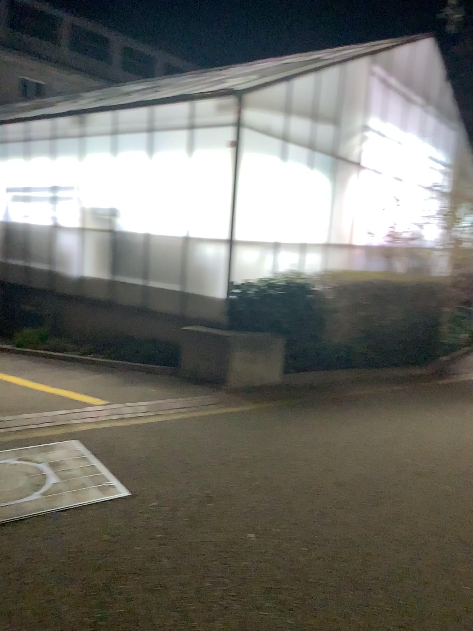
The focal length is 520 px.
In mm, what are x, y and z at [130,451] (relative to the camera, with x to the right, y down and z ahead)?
(-850, 1154, 4234)

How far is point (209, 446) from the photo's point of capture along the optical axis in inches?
178

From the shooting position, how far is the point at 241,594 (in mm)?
2607

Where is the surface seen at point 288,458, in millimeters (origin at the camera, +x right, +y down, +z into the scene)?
(444, 1264, 4410)

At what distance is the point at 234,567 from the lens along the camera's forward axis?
2828 millimetres

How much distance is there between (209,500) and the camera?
357 centimetres

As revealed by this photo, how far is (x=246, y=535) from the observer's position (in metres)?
3.16

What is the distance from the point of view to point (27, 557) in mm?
2762

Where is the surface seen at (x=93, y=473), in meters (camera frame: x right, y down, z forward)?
(-1.02, 1.18, 3.76)

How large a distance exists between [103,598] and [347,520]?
1.67 metres

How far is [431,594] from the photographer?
2.74m

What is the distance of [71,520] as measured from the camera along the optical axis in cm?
315

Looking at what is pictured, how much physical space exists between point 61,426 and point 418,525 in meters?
2.90

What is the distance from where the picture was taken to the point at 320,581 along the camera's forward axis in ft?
9.07
